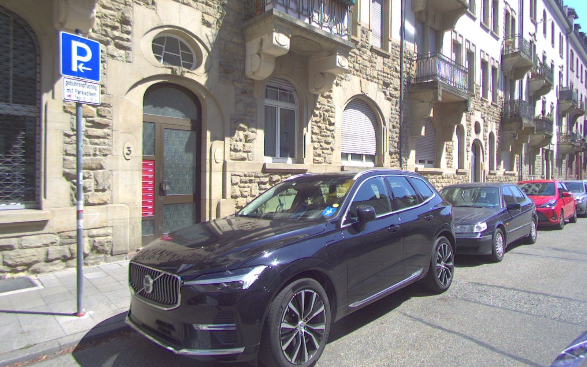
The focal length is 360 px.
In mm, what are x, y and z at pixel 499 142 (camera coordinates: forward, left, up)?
(20218, -11247, 2180)

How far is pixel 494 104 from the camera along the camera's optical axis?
19.5 meters

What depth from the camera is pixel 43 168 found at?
523 cm

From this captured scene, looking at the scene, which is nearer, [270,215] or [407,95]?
[270,215]

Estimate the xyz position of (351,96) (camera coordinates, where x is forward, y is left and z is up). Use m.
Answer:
(10.61, -1.69, 2.43)

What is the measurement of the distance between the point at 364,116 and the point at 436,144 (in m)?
5.12

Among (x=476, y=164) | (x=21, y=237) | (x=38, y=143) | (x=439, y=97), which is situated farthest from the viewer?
(x=476, y=164)

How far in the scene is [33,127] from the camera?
5222 mm

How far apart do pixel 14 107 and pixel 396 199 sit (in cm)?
550

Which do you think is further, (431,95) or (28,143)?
(431,95)

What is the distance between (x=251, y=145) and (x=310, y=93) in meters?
2.40

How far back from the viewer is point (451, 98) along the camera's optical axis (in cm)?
1460

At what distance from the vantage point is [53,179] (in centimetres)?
527

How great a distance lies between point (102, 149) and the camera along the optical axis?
575 centimetres

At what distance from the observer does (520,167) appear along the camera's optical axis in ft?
76.6

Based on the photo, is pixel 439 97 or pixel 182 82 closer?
pixel 182 82

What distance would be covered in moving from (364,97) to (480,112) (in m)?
9.66

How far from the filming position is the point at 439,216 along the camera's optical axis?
15.4 feet

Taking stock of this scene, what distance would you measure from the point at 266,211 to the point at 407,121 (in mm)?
9806

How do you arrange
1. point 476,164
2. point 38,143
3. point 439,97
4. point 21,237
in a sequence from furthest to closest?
point 476,164
point 439,97
point 38,143
point 21,237

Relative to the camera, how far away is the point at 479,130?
18.4 m

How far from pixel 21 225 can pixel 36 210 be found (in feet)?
0.91

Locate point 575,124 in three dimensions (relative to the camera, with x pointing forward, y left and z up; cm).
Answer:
(3766, -2852, 577)
